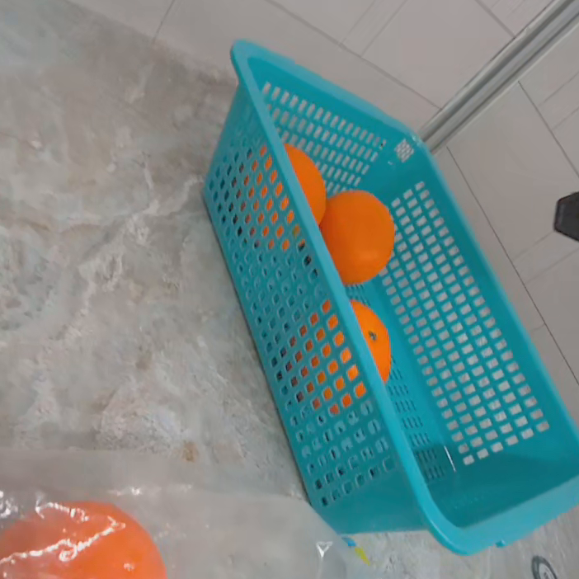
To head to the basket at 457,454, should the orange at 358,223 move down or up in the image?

down

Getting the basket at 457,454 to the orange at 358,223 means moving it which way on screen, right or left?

left

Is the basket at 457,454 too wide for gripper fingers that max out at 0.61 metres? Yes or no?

no

